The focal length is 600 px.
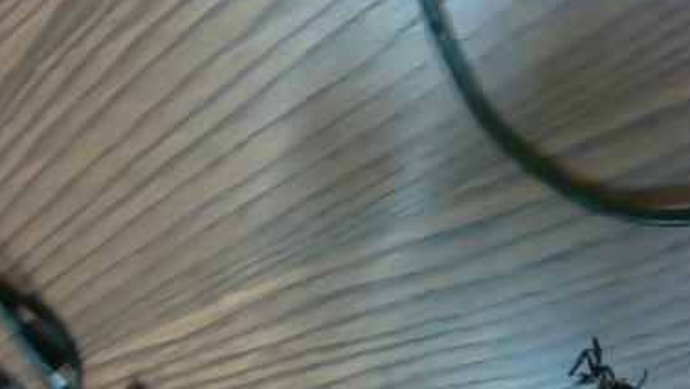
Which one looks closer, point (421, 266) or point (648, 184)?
point (648, 184)

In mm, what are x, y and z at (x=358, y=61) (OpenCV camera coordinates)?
(4, -40, 178)

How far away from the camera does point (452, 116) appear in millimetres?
176

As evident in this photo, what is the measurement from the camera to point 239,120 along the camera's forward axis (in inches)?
7.62

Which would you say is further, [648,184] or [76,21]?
[76,21]

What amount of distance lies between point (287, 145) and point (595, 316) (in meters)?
0.107

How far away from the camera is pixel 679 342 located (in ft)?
0.584

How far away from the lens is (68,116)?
21.1cm

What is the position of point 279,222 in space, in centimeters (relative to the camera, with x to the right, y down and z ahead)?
(-2.2, 1.0, 20.1)

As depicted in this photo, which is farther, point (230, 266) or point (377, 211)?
point (230, 266)

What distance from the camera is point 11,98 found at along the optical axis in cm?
21.5

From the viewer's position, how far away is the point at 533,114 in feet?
0.558

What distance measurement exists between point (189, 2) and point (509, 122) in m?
0.105

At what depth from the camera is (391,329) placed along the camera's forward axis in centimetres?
20.1

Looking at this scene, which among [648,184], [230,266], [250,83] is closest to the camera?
[648,184]

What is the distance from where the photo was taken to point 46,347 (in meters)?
0.241

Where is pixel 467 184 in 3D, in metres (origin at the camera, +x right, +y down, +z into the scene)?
(0.036, -0.003, 0.181)

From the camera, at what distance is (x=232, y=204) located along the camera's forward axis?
203 millimetres

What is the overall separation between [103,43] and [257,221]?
0.081m

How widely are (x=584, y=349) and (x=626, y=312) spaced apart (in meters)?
0.017

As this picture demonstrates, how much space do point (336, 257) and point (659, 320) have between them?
0.318 feet

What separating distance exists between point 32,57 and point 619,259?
0.206 m

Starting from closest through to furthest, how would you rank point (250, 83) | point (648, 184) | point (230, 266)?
1. point (648, 184)
2. point (250, 83)
3. point (230, 266)
